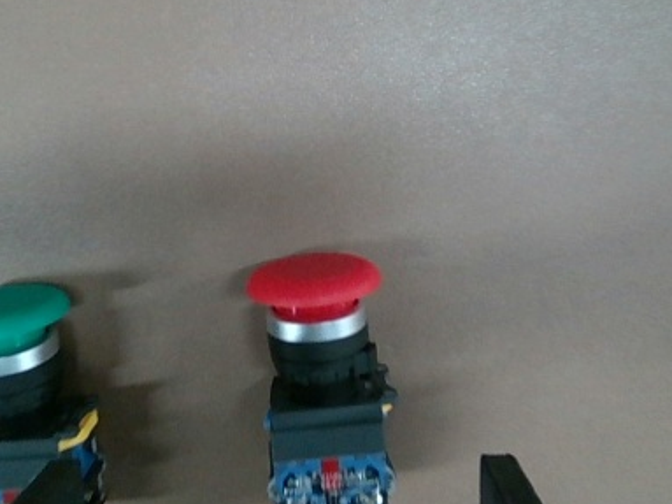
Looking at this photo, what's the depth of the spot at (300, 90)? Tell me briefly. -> Estimated at 20.7 cm.
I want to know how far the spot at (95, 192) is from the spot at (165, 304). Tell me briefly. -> That's roughly 4.2 cm.
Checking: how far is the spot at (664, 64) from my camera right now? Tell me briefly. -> Estimated at 20.7 cm.
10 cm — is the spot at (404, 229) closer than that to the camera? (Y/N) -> N
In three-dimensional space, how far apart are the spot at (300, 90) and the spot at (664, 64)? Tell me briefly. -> I get 11.2 cm.
